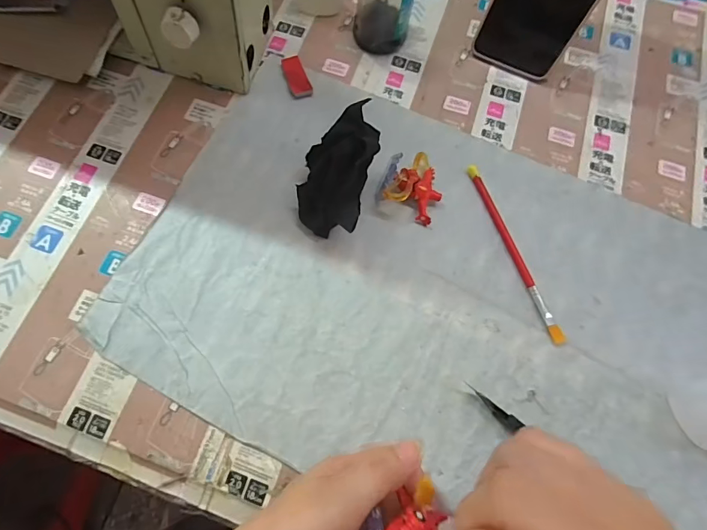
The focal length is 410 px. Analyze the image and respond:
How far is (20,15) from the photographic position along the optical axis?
0.34m

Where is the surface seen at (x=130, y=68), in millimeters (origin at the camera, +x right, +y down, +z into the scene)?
(-206, -181, 356)

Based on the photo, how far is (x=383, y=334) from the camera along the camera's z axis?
304 millimetres

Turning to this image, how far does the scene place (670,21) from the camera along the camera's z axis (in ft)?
1.46

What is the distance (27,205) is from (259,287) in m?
0.20

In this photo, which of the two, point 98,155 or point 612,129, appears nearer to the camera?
point 98,155

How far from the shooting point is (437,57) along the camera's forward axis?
1.318 feet

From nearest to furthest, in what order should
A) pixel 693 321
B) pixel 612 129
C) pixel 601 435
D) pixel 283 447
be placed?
pixel 283 447 < pixel 601 435 < pixel 693 321 < pixel 612 129

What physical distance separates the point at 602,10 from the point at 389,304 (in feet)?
1.27

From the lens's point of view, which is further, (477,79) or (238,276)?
(477,79)

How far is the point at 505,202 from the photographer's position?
0.35 meters

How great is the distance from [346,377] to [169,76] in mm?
309

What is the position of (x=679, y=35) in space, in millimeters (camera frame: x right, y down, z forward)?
(320, -228, 442)

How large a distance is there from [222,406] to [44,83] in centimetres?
32.9

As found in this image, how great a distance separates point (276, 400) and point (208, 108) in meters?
0.26

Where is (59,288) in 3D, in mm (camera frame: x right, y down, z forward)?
(-220, 18, 284)

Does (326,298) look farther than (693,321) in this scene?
No

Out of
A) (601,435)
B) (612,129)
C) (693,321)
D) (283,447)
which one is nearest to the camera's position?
(283,447)

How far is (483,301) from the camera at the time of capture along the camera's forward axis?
0.32 m

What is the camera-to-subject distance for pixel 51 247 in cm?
29.4

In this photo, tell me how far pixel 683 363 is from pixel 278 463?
0.30 metres

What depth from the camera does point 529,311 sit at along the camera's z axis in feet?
1.06

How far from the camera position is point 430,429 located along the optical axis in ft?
0.94
